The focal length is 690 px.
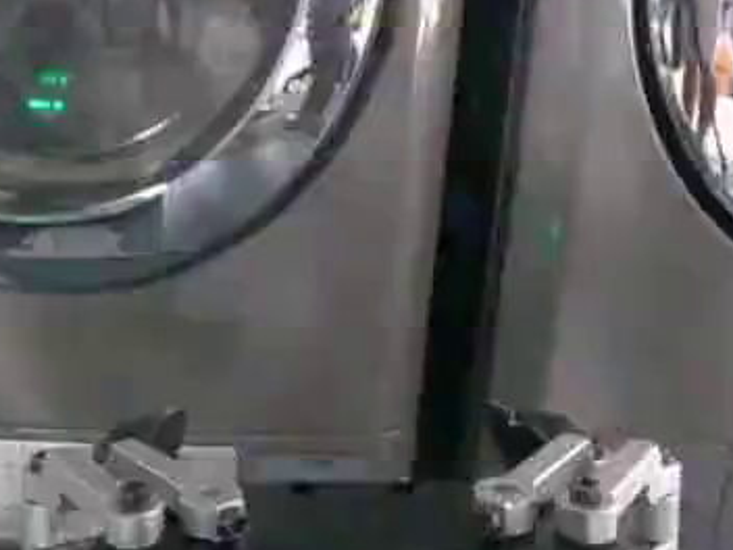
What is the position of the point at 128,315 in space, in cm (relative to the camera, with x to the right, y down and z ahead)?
(-22.0, 3.7, 61.9)

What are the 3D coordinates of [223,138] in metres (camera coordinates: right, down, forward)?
(-0.126, -0.119, 0.594)

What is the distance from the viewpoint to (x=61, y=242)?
589mm

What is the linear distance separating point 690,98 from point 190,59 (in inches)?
17.12

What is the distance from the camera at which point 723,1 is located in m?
0.599

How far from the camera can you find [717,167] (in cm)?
63.5

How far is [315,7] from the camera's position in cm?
57.2

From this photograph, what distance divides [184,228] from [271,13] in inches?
7.88

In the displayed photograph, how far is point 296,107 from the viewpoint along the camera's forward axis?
589 millimetres

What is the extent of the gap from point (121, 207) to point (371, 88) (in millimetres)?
242

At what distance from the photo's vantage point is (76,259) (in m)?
0.594

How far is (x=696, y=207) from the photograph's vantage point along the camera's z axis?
0.645 meters

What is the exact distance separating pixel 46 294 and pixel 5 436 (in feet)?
0.484

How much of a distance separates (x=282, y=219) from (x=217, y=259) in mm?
69

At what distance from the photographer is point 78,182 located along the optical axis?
1.933ft

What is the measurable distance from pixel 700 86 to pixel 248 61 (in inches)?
15.41

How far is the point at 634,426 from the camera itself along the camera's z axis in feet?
2.290

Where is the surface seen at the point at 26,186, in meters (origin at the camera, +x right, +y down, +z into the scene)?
(-0.301, -0.078, 0.583)
